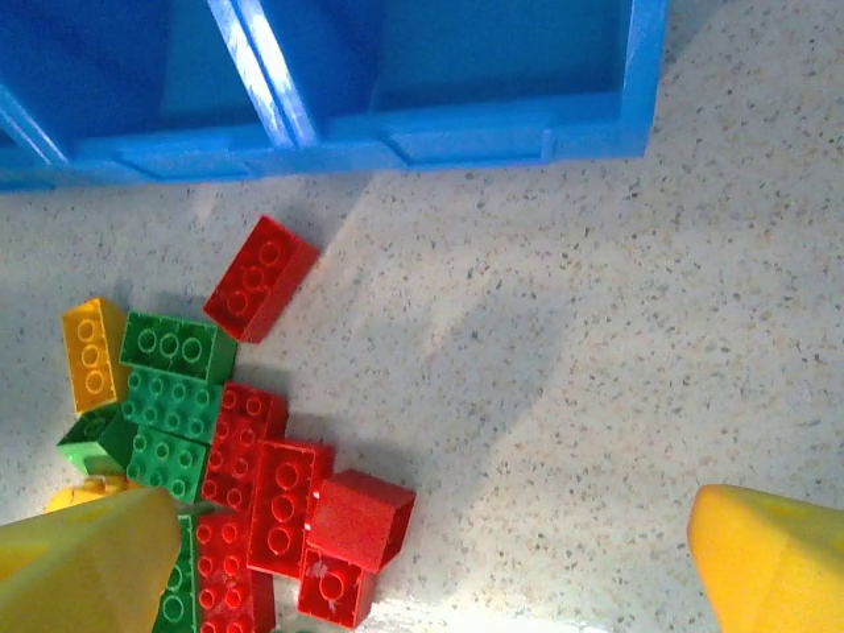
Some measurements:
[request] If one sentence says the green lego at <95, 445> is not left of centre and another says the green lego at <95, 445> is not right of centre, which sentence is correct, the first or the second?
[reply] the second
[request] If the image were flipped vertically, which would be further left, the green brick at <168, 462> or the small red single-stud brick at <361, 517>?
[reply] the green brick
[request] Which way in the image would the small red single-stud brick at <361, 517> need to slide to cover the green brick at <168, 462>, right or left?
[reply] left
[request] Turning the camera which way, right or left, would fail to move the green lego at <95, 445> toward the centre of the frame?
[reply] right
